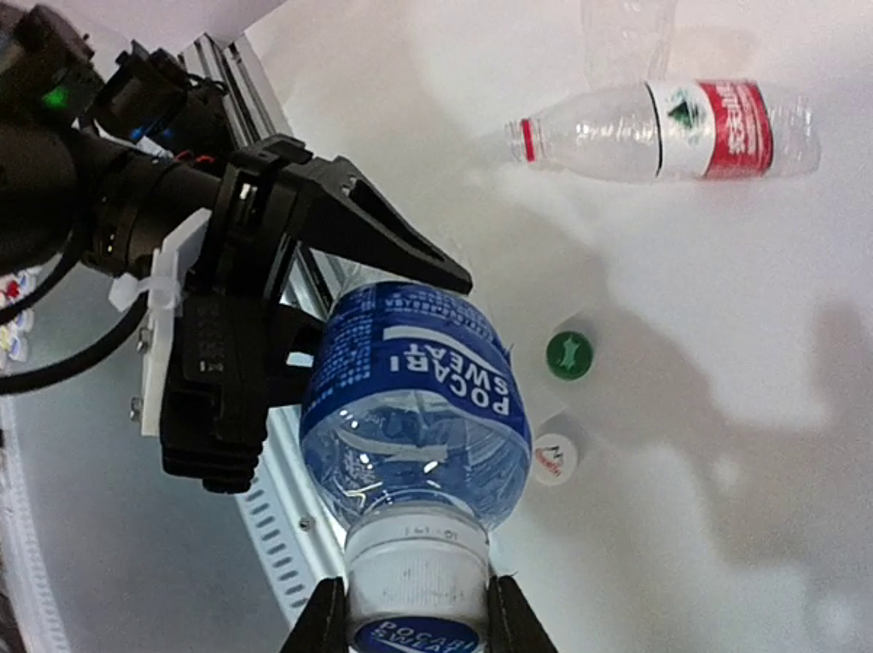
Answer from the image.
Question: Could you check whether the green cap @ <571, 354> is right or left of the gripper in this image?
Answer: right

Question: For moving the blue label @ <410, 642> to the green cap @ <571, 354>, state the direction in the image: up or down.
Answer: up

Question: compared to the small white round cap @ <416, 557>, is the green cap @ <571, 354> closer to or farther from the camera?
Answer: farther

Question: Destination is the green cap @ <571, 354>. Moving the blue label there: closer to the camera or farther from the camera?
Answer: farther

